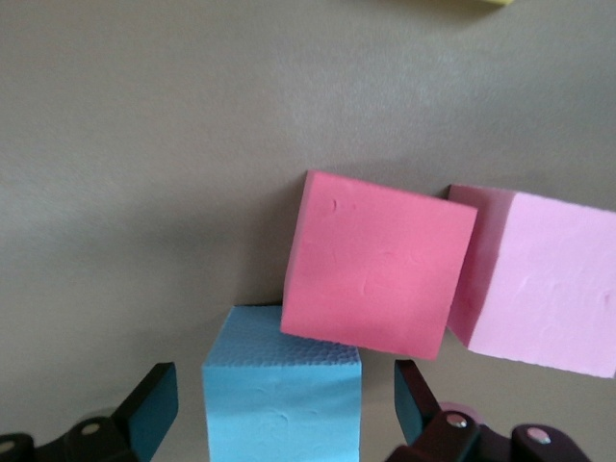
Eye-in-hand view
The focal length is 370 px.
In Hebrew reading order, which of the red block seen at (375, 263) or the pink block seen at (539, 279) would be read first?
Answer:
the pink block
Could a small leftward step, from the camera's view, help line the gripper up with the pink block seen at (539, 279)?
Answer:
no
